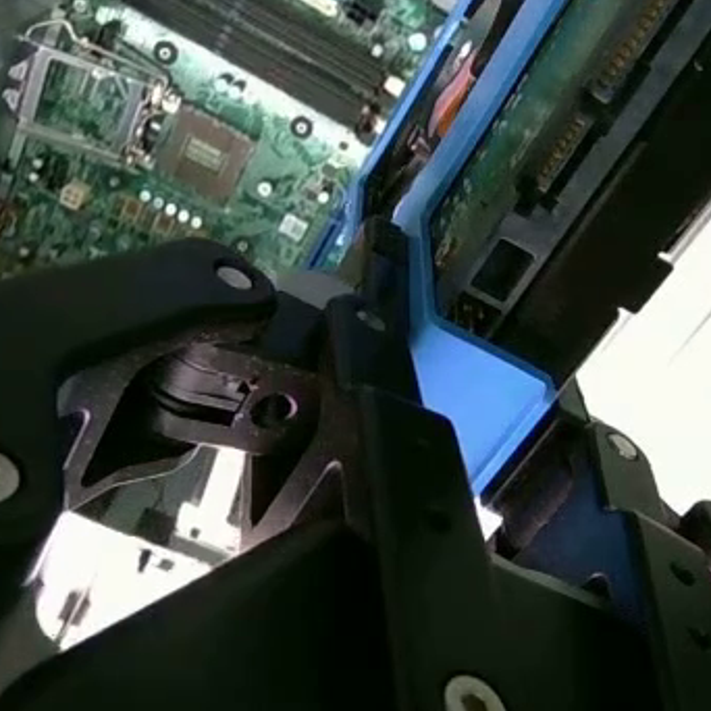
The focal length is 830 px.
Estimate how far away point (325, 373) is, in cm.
11.0
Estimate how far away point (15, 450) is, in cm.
7.0
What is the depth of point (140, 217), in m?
0.443
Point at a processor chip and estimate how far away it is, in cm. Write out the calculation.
Position in the image: (204, 152)
Edge pixels: (169, 137), (241, 173)
Apparent span = sqrt((241 - 169)^2 + (173 - 137)^2) = 80 px
Physical span ≈ 4.1 cm
Depth = focal length * physical span / apparent span = 830 * 4.1 / 80 = 42.5 cm
